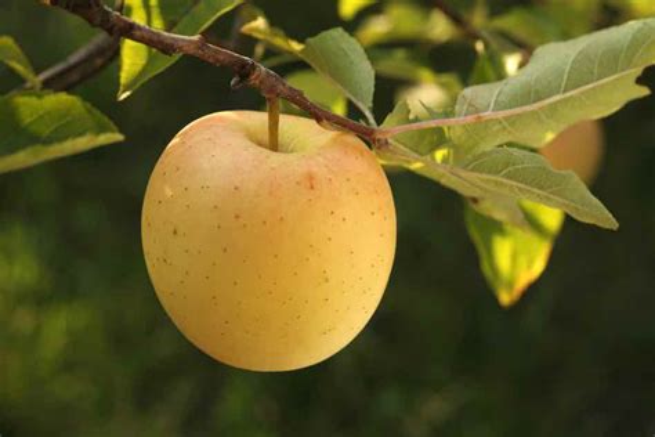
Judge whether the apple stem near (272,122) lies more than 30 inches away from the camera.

nope

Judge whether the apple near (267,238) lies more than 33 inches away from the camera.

nope

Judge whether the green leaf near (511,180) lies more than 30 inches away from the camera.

nope

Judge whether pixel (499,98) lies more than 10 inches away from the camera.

yep

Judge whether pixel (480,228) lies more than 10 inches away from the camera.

yep

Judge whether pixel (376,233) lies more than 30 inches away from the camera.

nope

